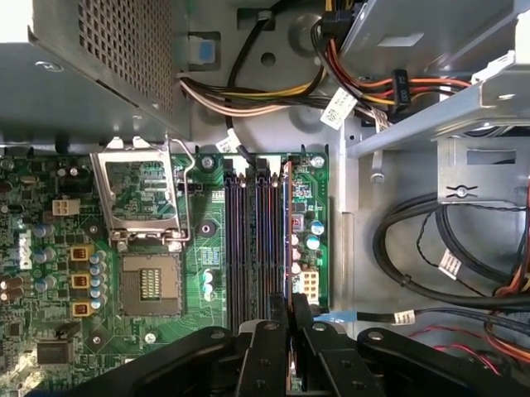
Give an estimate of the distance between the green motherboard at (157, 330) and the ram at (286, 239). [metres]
0.107

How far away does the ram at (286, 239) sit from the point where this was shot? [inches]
8.2

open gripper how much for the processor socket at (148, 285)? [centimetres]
4.0

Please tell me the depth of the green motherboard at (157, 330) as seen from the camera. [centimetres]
21.9

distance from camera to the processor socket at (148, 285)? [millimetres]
217

